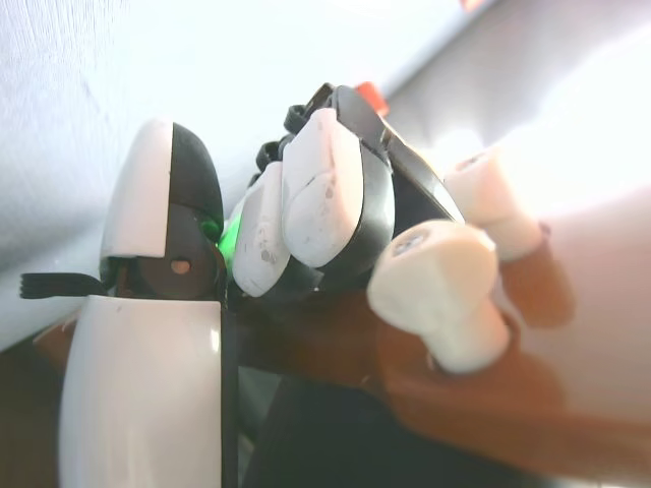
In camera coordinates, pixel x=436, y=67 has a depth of 40 cm.
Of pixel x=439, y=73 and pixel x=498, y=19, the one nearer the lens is pixel x=498, y=19.
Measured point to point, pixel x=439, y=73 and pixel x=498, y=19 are 8 cm apart.
